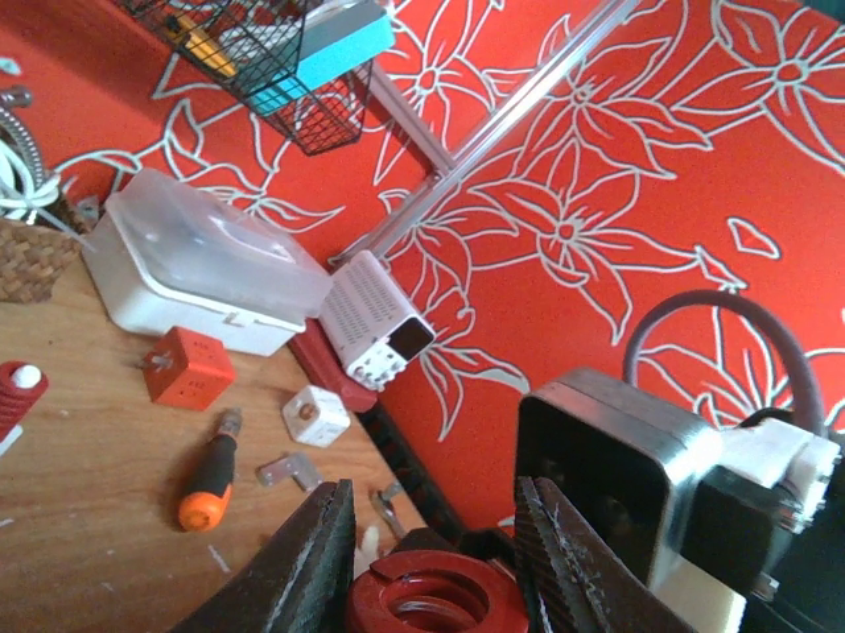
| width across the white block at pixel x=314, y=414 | 8.0 centimeters |
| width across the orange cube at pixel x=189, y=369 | 8.6 centimeters |
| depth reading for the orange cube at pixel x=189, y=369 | 49.6 centimeters |
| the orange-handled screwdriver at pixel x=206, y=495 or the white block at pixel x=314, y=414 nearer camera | the orange-handled screwdriver |
